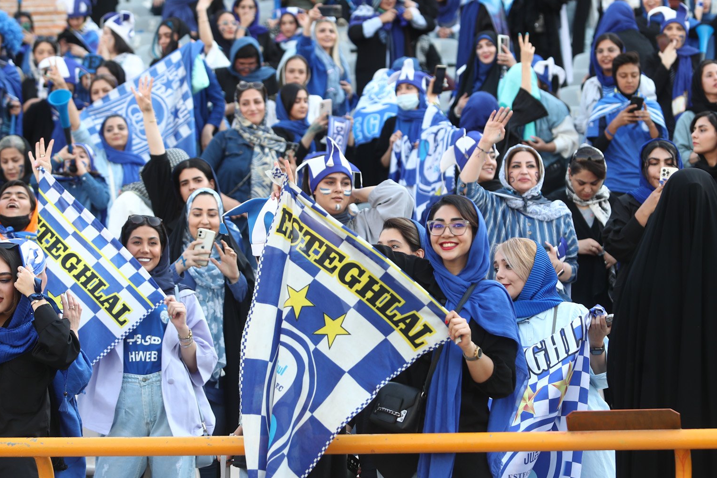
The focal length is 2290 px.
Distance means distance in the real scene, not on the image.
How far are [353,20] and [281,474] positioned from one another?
15.2 meters

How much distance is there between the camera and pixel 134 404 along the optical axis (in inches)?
426

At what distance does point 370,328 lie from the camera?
25.3 ft

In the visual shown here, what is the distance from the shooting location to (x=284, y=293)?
7632mm

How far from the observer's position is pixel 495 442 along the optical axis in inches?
290

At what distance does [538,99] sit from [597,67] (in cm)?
118

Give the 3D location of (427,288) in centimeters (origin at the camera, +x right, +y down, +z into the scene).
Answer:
(26, 19, 860)

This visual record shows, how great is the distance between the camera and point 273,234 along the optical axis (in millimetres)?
7720

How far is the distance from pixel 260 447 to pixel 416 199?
326 inches

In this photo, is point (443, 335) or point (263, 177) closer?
point (443, 335)

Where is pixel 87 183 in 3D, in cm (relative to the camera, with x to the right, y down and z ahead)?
(-181, -37, 1527)

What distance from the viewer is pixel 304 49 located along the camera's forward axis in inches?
794

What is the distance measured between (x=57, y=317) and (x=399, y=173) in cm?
809

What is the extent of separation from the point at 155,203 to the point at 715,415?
21.8ft

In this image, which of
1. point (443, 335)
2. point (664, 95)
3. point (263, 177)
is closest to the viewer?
point (443, 335)

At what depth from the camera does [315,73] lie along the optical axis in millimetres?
20177

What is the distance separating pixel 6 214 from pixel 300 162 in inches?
169

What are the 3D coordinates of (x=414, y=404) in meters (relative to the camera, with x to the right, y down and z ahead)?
(0.20, 0.58, 8.06)

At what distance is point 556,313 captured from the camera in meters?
10.3

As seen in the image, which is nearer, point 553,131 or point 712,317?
point 712,317

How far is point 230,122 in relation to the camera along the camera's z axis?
20.0m

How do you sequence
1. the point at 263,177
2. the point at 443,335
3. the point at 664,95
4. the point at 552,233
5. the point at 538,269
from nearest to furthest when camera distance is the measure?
the point at 443,335 < the point at 538,269 < the point at 552,233 < the point at 263,177 < the point at 664,95

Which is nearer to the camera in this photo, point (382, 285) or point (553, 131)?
point (382, 285)
